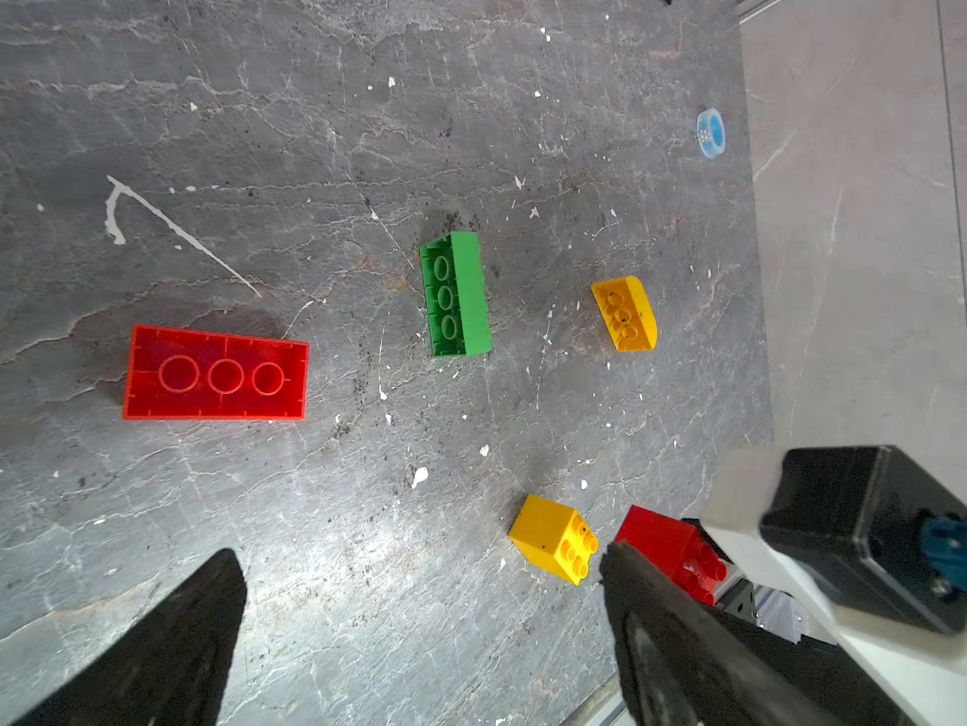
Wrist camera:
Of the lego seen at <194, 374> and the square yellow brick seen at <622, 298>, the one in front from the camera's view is the lego.
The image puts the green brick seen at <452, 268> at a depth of 225mm.
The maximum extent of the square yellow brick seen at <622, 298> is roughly 63mm.
